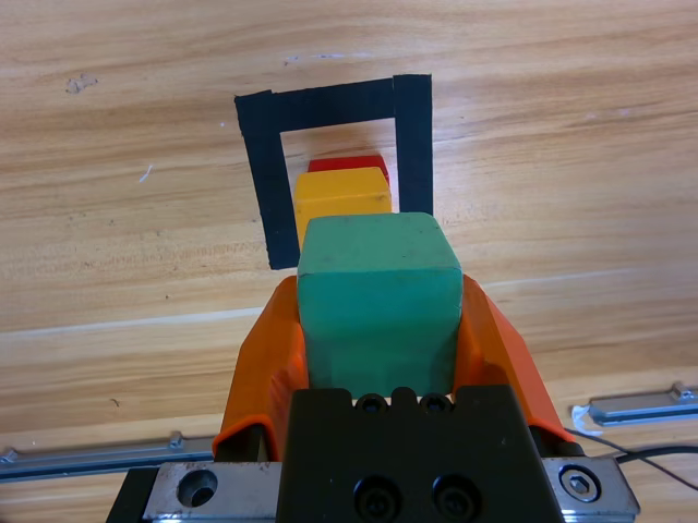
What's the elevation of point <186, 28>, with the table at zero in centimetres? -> ~0.0 cm
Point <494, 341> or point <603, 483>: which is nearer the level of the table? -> point <494, 341>
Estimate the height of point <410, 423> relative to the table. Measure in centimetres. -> ~18.6 cm
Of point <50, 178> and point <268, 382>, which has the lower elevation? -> point <50, 178>
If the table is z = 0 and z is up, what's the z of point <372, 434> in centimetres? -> ~18.8 cm
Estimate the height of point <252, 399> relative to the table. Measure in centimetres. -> ~17.0 cm
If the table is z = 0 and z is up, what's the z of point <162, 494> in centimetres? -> ~19.2 cm
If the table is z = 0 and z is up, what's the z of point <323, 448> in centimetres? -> ~19.1 cm
